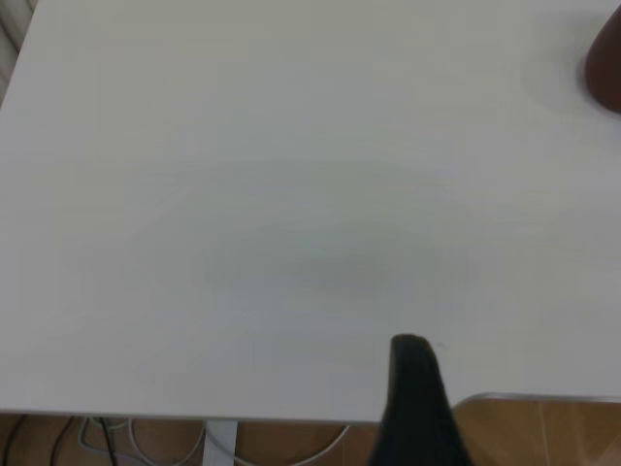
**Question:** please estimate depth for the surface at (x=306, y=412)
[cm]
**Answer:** I'd say 45.4 centimetres.

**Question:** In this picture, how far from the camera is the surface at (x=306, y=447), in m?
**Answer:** I'd say 1.160 metres.

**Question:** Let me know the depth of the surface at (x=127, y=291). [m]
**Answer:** Roughly 0.501 metres.

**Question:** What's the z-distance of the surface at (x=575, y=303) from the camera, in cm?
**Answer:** Roughly 48.4 centimetres.

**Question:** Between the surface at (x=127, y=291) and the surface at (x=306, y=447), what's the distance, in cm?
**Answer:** roughly 76.3 centimetres

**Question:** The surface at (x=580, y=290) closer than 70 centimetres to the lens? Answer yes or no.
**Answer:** Yes

